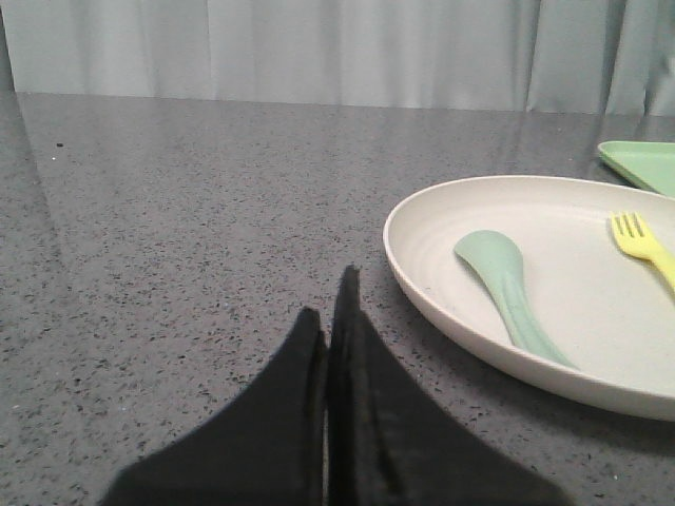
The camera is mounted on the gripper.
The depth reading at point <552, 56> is 69.5 cm.
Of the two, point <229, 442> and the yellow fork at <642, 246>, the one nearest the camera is point <229, 442>.
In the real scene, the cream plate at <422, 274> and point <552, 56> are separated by 53.0 cm, point to point.
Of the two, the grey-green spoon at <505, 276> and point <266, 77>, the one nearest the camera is the grey-green spoon at <505, 276>.
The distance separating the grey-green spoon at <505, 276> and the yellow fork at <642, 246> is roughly 11.1 cm.
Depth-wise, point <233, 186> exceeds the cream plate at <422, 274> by 13.7 cm.
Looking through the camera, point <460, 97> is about 72.9 cm away.
